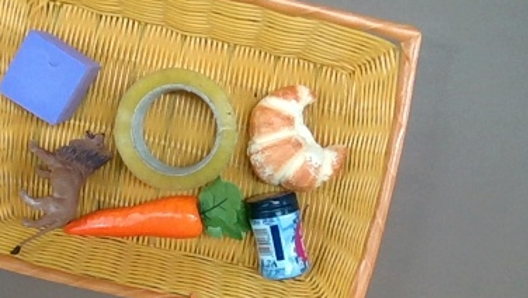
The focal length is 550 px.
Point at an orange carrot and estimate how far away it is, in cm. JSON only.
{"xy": [170, 215], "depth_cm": 52.2}
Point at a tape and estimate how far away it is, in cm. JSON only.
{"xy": [165, 176], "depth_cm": 50.6}
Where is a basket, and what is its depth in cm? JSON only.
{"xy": [142, 21], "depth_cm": 51.8}
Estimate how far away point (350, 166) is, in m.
0.521
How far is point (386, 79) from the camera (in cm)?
48.1
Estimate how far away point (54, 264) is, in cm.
51.1
